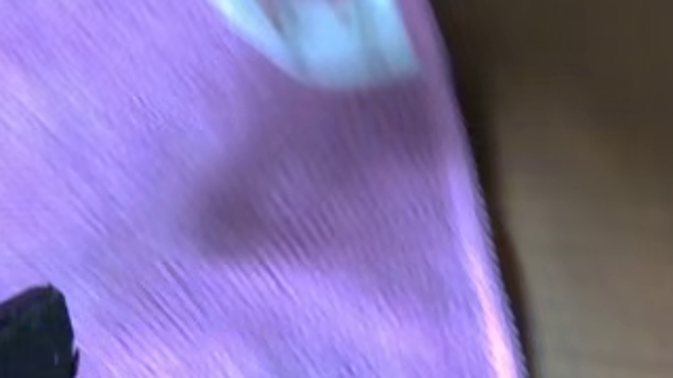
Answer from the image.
**Which way, and how far, should the hand shift sideways to be centered on the mauve cloth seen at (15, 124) in m?**
0.077m to the left.

**Determine, in the wrist camera frame, whether the TCP must shift up or down to point straight at the mauve cloth.**
Up.

**Would a 0.029m advance of the TCP along its approach vector fall short of the mauve cloth? True or false?**
True.

